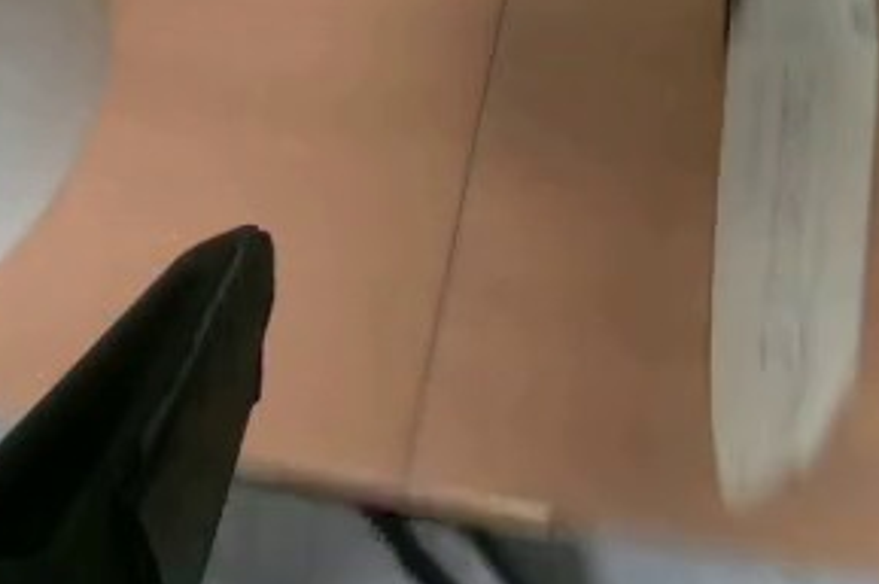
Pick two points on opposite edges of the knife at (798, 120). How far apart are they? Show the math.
Actual size ~ 4.7 cm
Edge pixels: (725, 116), (874, 125)
Size in pixels = sqrt((874 - 725)**2 + (125 - 116)**2) = 149 px
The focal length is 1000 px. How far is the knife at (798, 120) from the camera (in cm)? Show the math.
Depth = focal length * actual size / size in pixels = 1000 * 4.7 / 149 = 31.5 cm
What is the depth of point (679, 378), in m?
0.308
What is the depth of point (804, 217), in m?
0.306
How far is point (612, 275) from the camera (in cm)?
31.5
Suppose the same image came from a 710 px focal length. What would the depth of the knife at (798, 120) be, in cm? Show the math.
Depth = focal length * actual size / size in pixels = 710 * 4.7 / 149 = 22.4 cm
